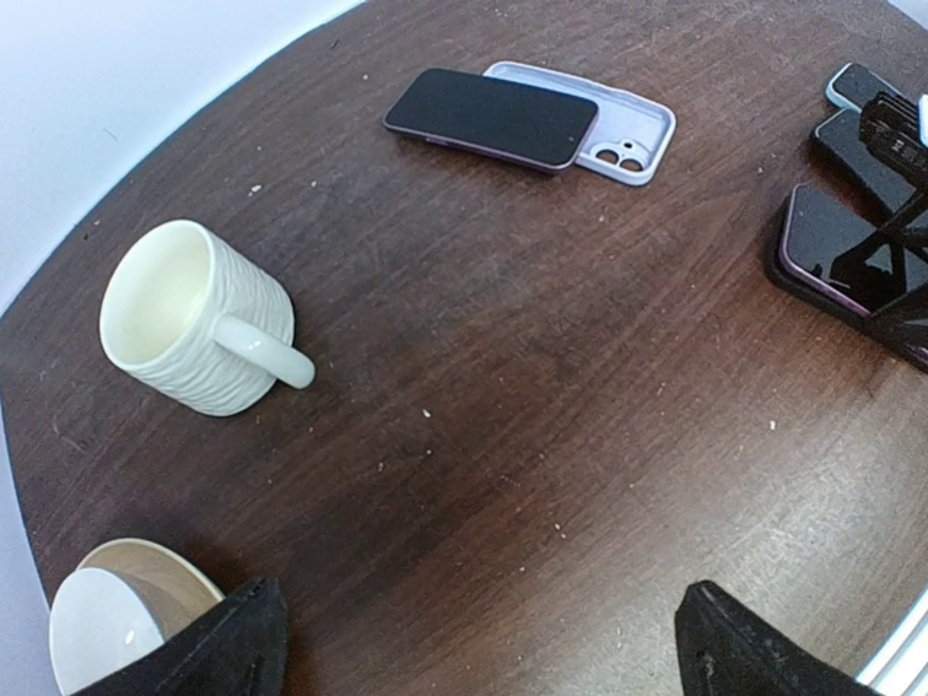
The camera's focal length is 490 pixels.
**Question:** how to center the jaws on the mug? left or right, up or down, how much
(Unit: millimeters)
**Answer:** Move 141 mm to the left and 18 mm up.

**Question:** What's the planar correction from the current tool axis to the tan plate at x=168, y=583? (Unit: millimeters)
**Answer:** The alignment correction needed for the tan plate at x=168, y=583 in the gripper's frame is 187 mm to the left and 130 mm down.

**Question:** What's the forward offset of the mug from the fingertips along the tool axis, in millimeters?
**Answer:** 139 mm ahead.

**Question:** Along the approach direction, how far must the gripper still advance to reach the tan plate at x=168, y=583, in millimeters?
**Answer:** The tan plate: 93 mm.

